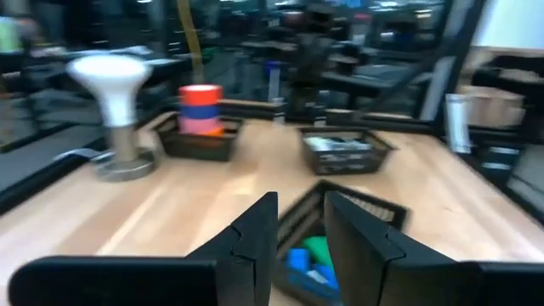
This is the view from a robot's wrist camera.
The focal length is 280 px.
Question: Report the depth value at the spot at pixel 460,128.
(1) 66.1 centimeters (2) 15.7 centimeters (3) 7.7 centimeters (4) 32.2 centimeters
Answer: 1

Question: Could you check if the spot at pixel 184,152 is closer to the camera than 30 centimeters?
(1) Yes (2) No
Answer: 2

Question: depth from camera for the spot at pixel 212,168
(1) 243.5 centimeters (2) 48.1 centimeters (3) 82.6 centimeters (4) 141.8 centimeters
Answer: 2

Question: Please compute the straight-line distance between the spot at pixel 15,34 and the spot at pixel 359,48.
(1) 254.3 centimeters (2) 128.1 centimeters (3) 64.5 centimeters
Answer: 1

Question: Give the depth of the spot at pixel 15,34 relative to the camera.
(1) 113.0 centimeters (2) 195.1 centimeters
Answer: 2

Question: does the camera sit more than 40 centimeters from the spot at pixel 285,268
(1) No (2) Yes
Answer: 1

